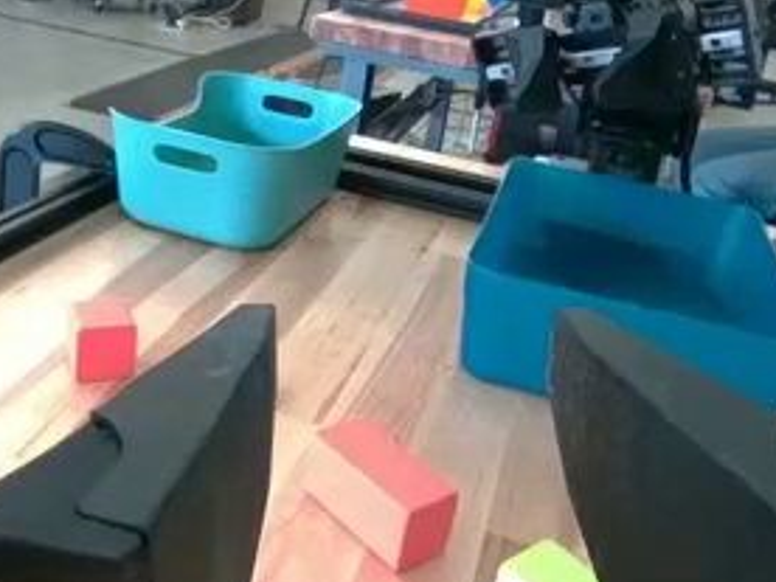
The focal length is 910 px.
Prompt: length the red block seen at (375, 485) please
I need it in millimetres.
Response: 64 mm

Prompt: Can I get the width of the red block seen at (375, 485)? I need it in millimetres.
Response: 38 mm

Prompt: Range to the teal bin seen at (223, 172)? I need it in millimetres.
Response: 597 mm

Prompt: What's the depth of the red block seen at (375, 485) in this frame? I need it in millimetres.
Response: 353 mm

